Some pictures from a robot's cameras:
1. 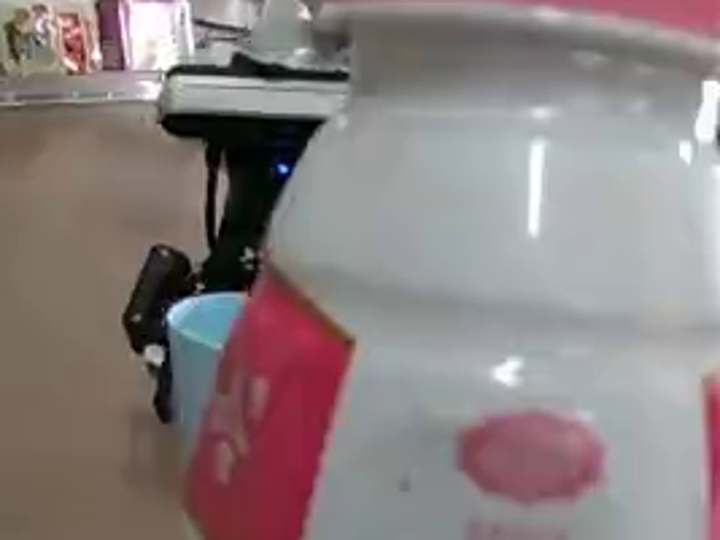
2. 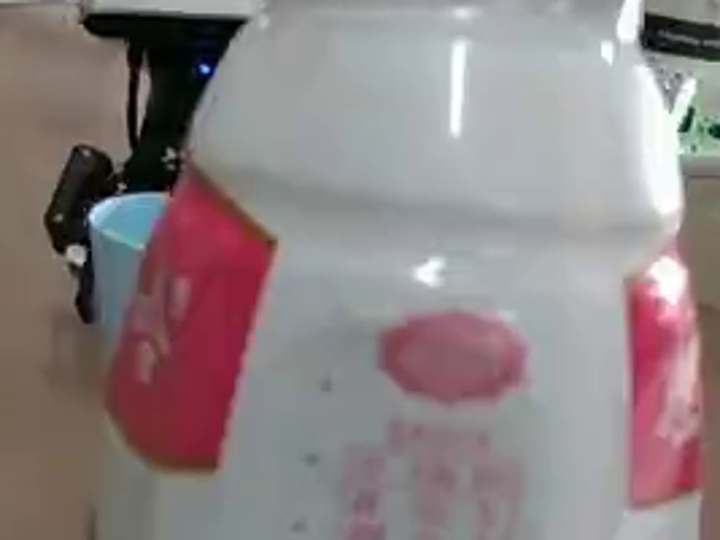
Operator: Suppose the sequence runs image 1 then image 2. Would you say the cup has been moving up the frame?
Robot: yes
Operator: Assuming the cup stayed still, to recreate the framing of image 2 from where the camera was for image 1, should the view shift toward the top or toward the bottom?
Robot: toward the bottom
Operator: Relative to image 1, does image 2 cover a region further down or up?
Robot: down
